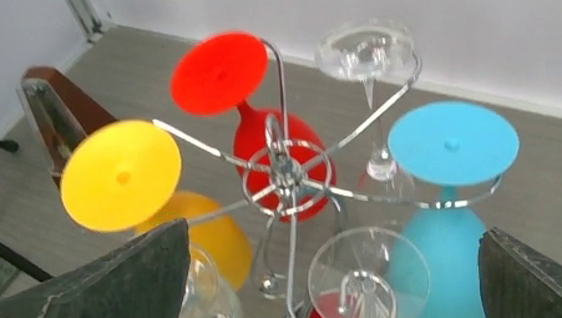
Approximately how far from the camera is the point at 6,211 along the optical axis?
803 mm

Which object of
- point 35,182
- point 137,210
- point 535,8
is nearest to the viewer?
point 137,210

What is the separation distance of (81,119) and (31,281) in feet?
0.719

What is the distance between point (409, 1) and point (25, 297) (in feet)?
2.356

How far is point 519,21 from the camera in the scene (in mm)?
680

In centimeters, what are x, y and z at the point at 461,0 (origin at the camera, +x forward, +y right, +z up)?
(69.7, 24.1, 21.0)

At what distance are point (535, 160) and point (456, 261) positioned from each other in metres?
0.415

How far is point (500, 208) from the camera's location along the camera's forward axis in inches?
25.77

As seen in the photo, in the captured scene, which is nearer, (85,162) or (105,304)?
(105,304)

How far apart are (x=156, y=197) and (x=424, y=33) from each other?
0.557 metres

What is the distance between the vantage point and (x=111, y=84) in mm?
944

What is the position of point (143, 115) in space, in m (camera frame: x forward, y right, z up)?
(0.877, -0.212, 0.068)

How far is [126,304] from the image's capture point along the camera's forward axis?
110mm

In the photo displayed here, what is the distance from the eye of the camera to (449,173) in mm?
292

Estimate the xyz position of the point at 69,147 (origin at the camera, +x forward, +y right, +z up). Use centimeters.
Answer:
(71.1, -26.4, 1.3)

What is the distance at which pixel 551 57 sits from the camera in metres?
0.697

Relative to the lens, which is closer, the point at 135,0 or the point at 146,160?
the point at 146,160

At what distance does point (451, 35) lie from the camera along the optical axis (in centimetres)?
74.6

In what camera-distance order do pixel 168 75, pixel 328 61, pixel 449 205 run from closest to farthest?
1. pixel 449 205
2. pixel 328 61
3. pixel 168 75

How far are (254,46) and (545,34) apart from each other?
18.49 inches

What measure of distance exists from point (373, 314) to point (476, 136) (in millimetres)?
127

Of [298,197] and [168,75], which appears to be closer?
[298,197]

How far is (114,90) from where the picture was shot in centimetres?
93.3
